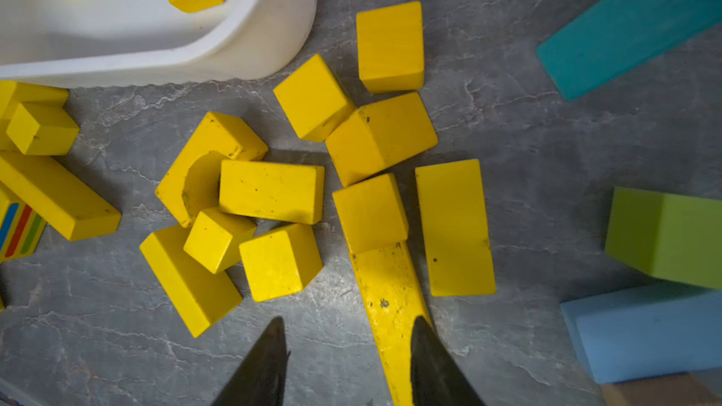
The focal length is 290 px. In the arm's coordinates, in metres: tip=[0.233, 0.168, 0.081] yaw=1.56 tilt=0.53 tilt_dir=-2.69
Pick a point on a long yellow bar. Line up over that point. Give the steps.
Long yellow bar: pixel (385, 300)
Going straight down, the gripper lands at: (372, 279)
Gap right in the picture ~ 0.007 m
Gap up in the picture ~ -0.010 m
Picture right, in the arm's axes = (cos(yaw), sin(yaw)) = (cos(1.56), sin(1.56)) = (0.011, 1.000)
Picture up, in the arm's axes = (-sin(yaw), cos(yaw)) = (-1.000, 0.011)
Move = gap right * picture right + gap up * picture up = 0.007 * (0.011, 1.000) + (-0.010) * (-1.000, 0.011) = (0.010, 0.007) m
Goal = tip + move = (0.233, 0.168) + (0.010, 0.007) = (0.243, 0.175) m
Distance to move = sqrt(0.010**2 + 0.007**2) = 0.012 m
Lined up before moving (within 0.02 m)? 0.012 < 0.02, so yes
